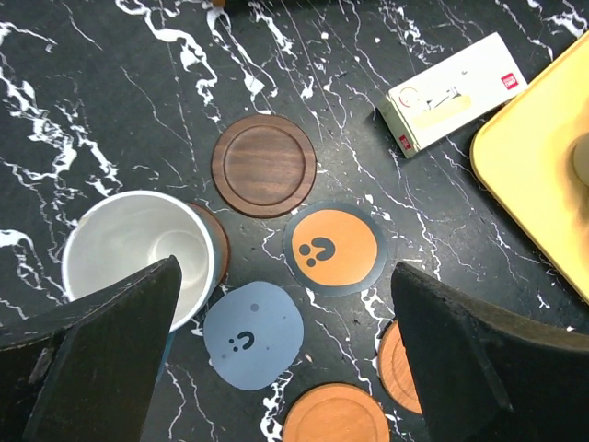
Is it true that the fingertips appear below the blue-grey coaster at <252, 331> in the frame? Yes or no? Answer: No
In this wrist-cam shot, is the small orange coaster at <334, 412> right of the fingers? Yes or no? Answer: Yes
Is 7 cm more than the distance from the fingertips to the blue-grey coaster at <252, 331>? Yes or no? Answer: No
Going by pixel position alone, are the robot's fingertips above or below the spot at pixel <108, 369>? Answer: Above
